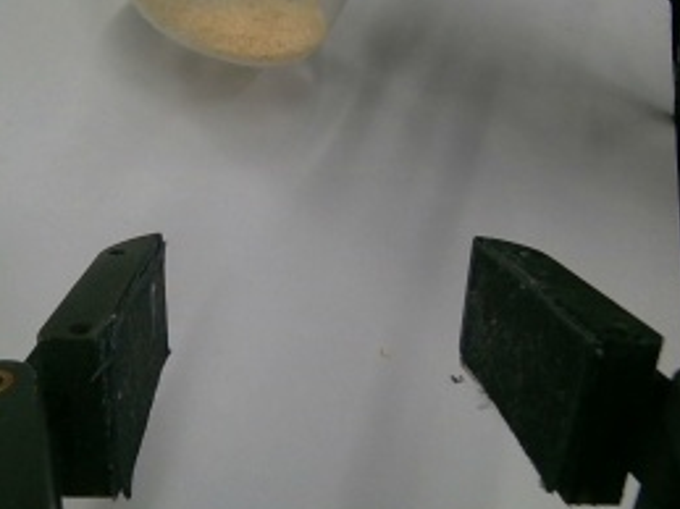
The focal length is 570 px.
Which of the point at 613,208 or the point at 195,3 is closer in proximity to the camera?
the point at 195,3

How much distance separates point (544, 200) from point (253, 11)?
0.153 meters

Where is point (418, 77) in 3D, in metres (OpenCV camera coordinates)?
(0.034, -0.080, 0.269)

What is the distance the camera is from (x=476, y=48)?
299 millimetres

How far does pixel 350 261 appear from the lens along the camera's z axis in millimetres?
203

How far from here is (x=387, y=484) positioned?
0.170 m

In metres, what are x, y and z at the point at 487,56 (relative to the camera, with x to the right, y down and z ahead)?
(0.072, -0.099, 0.300)

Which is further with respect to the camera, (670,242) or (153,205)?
(670,242)

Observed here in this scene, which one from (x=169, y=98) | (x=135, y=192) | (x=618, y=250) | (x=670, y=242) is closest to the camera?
(x=135, y=192)

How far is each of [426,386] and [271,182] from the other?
0.288ft

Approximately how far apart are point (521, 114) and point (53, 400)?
0.876 ft

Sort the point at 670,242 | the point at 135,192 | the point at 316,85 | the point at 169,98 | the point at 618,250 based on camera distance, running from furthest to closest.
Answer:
1. the point at 670,242
2. the point at 618,250
3. the point at 316,85
4. the point at 169,98
5. the point at 135,192

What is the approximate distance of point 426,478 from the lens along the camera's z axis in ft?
0.580

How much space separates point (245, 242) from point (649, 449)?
0.133m

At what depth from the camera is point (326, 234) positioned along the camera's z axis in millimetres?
203

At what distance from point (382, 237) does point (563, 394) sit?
0.137 m

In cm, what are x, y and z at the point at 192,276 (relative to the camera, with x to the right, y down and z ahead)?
(-4.6, 0.7, 17.2)

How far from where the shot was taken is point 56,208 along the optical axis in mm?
162

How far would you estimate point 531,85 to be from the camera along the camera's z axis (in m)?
0.305

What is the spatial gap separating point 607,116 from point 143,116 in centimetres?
24.6

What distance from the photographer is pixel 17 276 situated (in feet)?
0.483

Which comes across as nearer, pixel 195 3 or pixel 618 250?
pixel 195 3

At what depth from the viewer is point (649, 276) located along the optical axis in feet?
0.899
